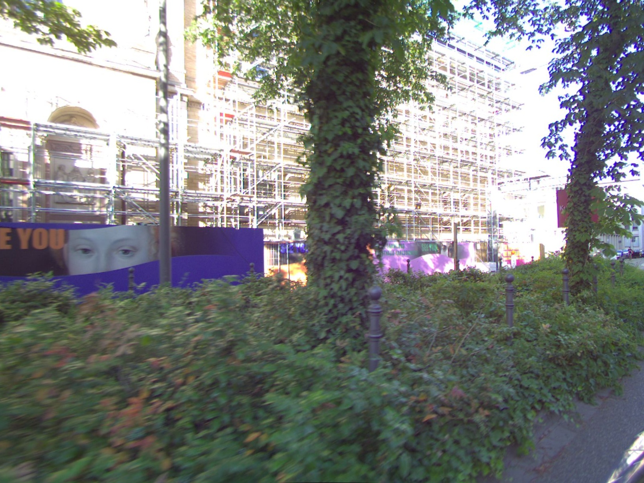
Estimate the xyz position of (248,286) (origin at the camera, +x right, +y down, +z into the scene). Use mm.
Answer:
(-1381, 812, 7529)

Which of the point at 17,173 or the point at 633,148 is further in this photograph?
the point at 17,173

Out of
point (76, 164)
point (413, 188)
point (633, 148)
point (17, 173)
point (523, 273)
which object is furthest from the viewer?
point (413, 188)

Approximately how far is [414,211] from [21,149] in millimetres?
21157

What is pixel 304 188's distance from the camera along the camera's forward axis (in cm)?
417

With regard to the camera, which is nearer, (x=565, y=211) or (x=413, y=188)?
(x=565, y=211)

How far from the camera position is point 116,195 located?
1573 cm

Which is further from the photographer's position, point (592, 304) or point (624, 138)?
point (624, 138)

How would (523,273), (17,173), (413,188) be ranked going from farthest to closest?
(413,188) → (17,173) → (523,273)

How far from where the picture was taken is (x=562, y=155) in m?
7.52

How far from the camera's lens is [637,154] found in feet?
21.6

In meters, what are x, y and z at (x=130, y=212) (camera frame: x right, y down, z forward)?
(-7.90, -1.14, 16.62)

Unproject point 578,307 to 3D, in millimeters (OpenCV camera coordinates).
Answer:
(4006, 990, 6182)

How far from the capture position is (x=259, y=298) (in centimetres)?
739

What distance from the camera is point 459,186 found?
3101 cm

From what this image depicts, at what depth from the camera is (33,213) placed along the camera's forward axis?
48.2 feet

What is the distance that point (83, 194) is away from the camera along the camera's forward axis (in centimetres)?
1545

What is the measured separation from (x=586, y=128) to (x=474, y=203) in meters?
30.2

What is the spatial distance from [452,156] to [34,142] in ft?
83.9

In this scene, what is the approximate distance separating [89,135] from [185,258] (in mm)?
10841

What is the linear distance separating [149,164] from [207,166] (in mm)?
2785

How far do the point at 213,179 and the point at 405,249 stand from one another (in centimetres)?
998

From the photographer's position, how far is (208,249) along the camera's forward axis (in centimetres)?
891
